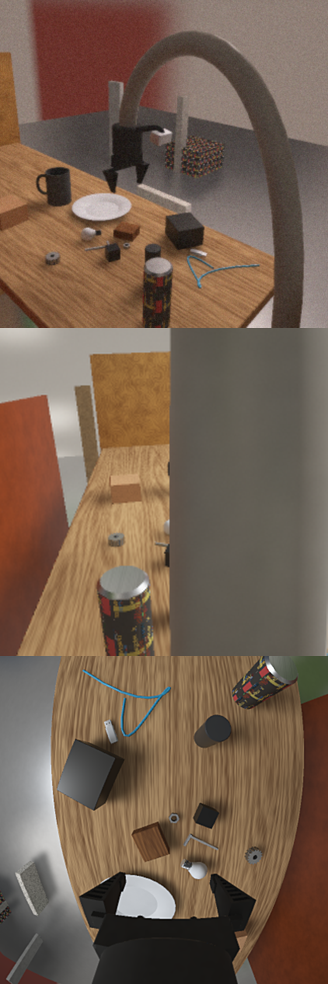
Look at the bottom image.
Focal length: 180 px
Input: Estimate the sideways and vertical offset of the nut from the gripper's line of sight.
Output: right 0.8cm, then up 0.7cm
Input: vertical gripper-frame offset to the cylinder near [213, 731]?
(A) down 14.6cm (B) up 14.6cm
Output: B
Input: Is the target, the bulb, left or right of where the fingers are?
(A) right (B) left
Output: A
